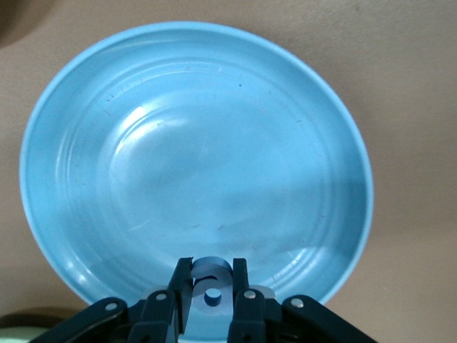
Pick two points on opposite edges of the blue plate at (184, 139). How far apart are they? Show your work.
Actual span ≈ 18.6 cm
Opposite edges: (20, 164), (367, 160)
Span in pixels = √((367 - 20)² + (164 - 160)²) = 347 px
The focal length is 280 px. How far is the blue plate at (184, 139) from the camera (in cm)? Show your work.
Depth = focal length · actual span / span in pixels = 280 · 18.6 / 347 = 15.0 cm
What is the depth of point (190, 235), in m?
0.184
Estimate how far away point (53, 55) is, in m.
0.158
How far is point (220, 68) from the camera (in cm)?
14.4
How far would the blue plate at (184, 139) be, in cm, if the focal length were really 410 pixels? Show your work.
Depth = focal length · actual span / span in pixels = 410 · 18.6 / 347 = 22.0 cm
